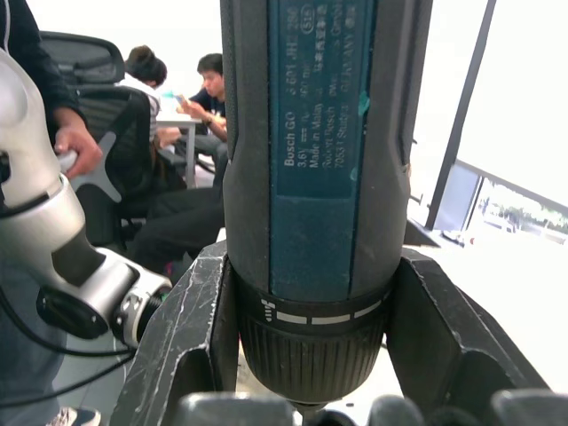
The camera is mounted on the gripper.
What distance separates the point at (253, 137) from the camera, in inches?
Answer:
2.4 inches
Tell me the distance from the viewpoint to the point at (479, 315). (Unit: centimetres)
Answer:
6.2 centimetres
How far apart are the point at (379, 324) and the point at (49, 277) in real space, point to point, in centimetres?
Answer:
29.9 centimetres
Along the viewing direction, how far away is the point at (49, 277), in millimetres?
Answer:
283 millimetres
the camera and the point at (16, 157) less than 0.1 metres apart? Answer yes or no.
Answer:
no
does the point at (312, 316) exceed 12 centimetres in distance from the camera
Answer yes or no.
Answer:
no
